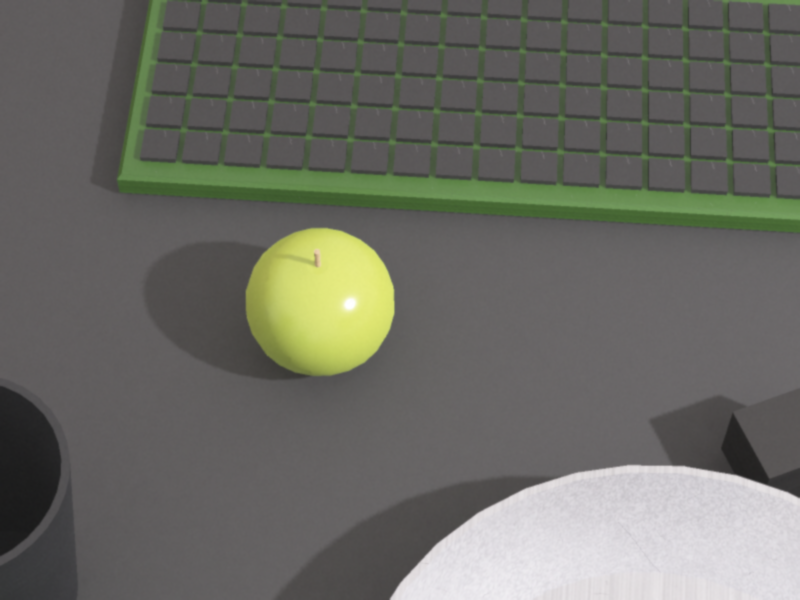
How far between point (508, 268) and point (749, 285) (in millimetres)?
106

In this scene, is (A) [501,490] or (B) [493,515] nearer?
(B) [493,515]

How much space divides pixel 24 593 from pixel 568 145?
1.060ft

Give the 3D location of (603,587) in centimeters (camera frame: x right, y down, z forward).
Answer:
(8.1, 11.5, 74.8)

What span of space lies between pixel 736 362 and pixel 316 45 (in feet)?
0.81

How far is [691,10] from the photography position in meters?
0.89

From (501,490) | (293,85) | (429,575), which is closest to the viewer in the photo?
(429,575)

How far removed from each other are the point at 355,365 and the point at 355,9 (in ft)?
0.65

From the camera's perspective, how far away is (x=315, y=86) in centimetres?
86.8

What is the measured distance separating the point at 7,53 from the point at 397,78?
18.8 cm

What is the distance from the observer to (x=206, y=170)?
2.765 feet

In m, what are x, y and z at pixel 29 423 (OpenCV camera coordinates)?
(-0.136, 0.045, 0.689)

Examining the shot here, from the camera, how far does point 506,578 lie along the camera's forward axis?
2.412 feet

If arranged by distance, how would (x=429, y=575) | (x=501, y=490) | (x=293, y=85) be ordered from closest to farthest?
(x=429, y=575) → (x=501, y=490) → (x=293, y=85)

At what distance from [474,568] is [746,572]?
110 millimetres

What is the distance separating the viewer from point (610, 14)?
0.89 meters

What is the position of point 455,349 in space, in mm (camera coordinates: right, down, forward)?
(24, 21, 810)

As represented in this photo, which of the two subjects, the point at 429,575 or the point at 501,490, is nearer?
the point at 429,575

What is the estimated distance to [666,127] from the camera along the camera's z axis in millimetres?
853

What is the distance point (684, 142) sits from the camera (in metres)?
0.85

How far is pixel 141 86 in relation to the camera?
868 millimetres

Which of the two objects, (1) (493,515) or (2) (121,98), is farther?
(2) (121,98)

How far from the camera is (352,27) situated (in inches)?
34.76
